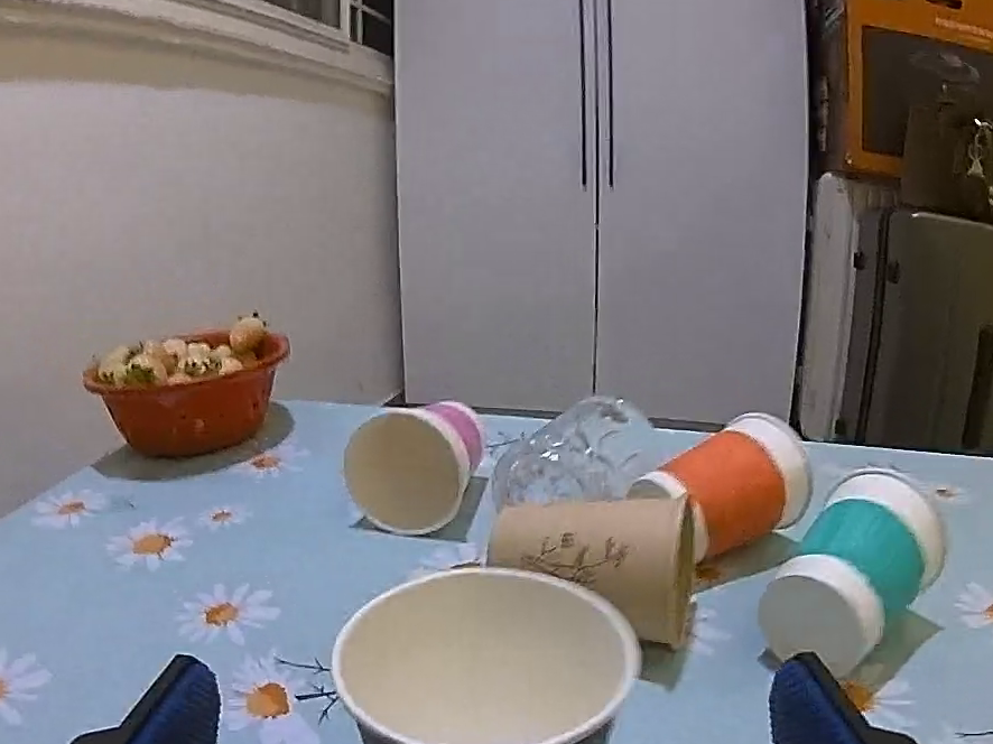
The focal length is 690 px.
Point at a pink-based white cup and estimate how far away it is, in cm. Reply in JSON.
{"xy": [407, 465], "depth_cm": 39.9}
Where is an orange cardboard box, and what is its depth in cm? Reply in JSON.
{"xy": [911, 20], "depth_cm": 93.7}
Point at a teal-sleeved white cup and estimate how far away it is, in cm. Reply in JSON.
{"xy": [874, 546], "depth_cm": 26.6}
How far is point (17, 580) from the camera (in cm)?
34.9
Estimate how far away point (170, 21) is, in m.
0.772
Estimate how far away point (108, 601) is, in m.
0.336
